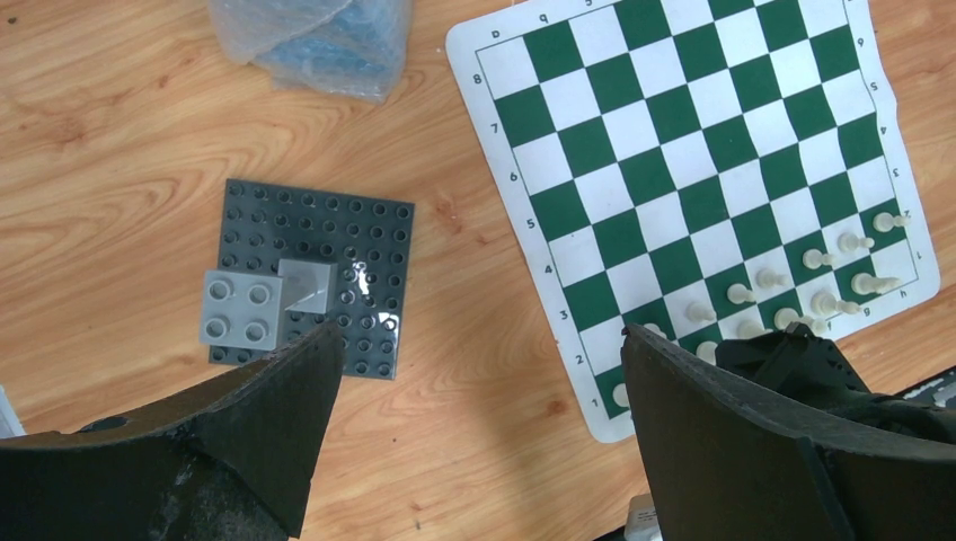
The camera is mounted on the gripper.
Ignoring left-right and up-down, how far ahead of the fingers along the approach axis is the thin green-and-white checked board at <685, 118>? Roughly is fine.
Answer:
25 cm.
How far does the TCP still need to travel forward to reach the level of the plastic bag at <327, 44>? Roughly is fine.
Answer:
20 cm.
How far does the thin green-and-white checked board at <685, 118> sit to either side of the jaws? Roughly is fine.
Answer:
Right: 15 cm.
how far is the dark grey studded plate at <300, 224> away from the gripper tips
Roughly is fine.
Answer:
23 cm.
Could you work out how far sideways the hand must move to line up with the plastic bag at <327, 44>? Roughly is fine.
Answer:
Left: 9 cm.
